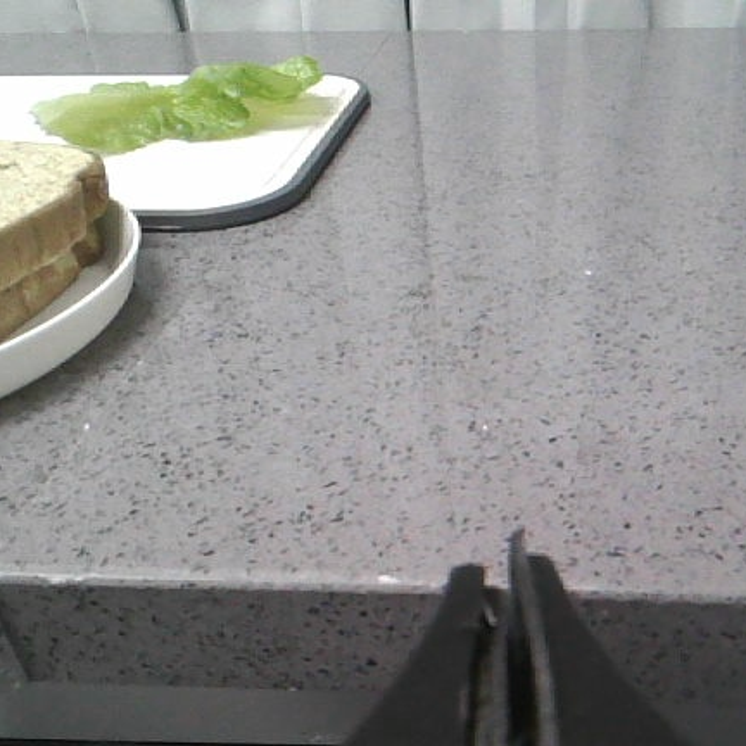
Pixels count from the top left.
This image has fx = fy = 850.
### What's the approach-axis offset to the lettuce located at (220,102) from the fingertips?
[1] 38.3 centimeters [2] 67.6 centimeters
1

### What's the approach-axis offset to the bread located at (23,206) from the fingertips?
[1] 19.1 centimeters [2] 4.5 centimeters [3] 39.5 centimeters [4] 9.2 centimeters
1

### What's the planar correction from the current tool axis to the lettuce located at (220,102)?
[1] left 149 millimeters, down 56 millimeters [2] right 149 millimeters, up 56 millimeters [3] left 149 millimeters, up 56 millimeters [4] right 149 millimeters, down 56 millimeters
3

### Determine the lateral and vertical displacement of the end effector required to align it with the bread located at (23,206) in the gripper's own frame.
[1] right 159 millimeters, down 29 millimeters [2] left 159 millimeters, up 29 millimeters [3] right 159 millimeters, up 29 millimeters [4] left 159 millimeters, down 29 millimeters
2

